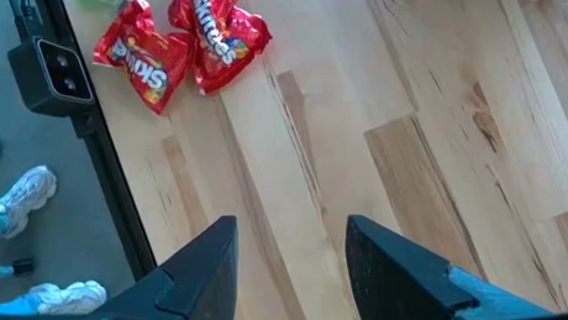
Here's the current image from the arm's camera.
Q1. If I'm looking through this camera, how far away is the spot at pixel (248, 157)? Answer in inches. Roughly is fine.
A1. 12 inches

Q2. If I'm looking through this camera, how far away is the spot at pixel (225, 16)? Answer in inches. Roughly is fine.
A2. 11 inches

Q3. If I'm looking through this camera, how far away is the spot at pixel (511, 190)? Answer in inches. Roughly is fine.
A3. 11 inches

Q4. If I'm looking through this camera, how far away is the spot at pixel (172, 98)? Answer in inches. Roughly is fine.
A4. 12 inches

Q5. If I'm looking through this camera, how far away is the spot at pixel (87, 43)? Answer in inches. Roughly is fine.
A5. 12 inches

